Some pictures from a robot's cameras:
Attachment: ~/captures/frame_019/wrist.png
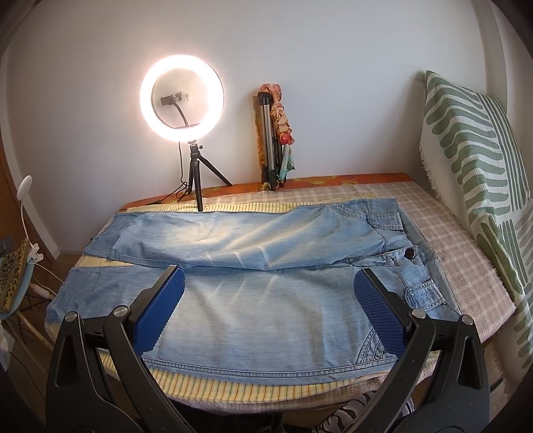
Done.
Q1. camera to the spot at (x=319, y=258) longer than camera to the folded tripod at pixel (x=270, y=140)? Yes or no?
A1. no

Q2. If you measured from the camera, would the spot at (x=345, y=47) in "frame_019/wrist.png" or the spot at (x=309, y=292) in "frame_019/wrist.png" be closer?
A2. spot at (x=309, y=292) in "frame_019/wrist.png"

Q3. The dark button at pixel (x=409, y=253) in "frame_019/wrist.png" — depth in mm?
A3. 358

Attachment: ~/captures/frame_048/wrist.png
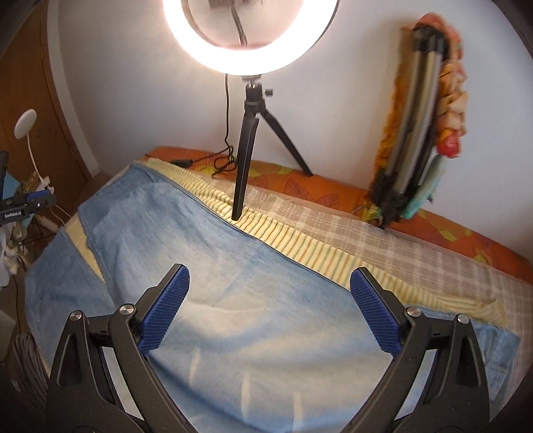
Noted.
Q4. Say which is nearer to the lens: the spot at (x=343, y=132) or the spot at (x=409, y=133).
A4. spot at (x=409, y=133)

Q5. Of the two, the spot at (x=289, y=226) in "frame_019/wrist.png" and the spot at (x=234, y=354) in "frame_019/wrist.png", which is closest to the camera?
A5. spot at (x=234, y=354) in "frame_019/wrist.png"

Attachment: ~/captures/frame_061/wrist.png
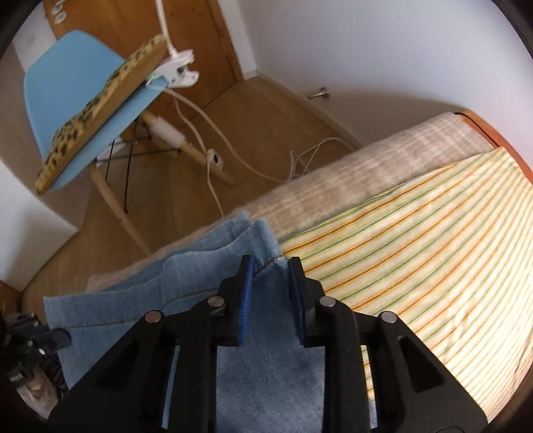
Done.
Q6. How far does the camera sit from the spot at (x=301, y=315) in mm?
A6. 73

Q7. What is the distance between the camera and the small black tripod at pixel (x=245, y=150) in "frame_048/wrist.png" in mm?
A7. 298

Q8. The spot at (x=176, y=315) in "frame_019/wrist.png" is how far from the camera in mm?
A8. 309

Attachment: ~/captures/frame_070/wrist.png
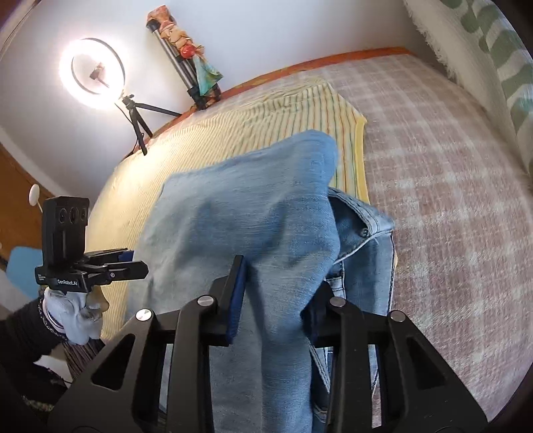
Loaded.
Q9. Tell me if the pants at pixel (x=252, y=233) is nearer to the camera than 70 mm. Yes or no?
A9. no

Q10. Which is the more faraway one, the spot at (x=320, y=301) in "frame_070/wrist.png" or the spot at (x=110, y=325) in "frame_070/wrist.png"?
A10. spot at (x=110, y=325) in "frame_070/wrist.png"

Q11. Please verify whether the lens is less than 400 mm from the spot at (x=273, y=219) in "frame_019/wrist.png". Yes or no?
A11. no

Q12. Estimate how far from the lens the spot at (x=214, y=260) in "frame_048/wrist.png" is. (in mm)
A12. 248

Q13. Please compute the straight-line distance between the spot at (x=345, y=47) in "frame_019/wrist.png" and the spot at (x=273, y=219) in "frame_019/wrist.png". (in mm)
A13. 602

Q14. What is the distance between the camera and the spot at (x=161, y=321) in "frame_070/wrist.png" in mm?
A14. 68

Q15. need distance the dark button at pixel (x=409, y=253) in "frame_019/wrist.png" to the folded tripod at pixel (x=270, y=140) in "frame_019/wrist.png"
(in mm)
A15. 491

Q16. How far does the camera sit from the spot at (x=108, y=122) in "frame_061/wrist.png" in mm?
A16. 271

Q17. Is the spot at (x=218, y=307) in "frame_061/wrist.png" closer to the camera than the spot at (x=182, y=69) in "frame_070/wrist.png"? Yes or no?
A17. yes

